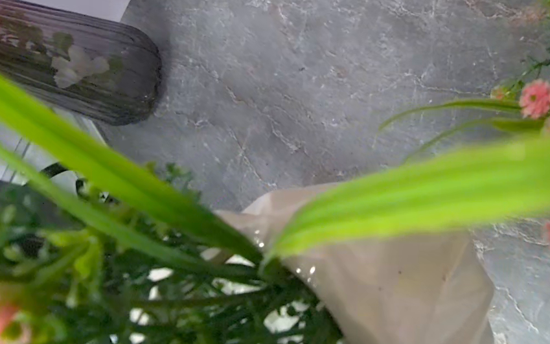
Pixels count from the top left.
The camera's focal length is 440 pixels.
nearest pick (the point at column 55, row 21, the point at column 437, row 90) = the point at column 437, row 90
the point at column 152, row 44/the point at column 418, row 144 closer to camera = the point at column 418, row 144
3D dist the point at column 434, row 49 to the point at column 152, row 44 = 12 in
